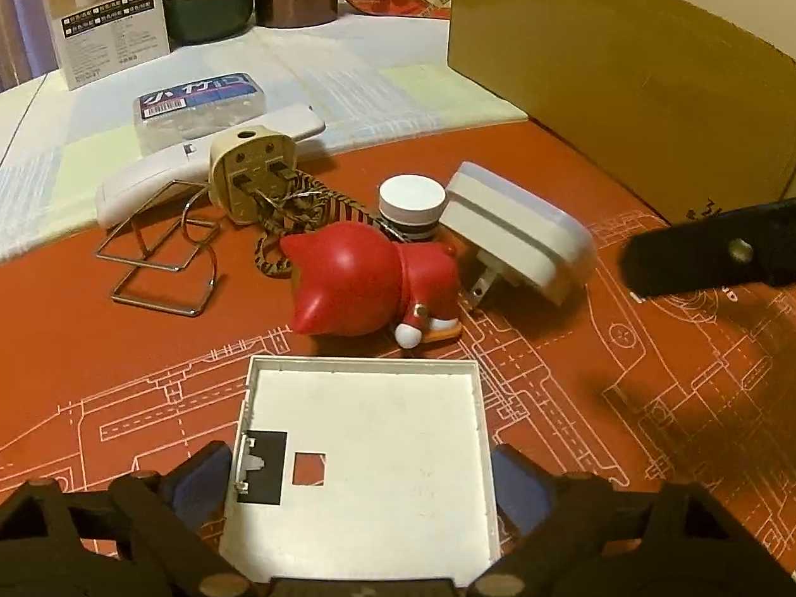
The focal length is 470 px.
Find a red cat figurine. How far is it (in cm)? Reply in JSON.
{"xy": [358, 281], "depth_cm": 16.9}
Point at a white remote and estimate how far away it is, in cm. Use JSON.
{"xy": [129, 186], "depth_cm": 23.6}
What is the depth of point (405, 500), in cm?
14.6
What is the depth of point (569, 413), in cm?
17.3
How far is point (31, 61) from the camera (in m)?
0.93
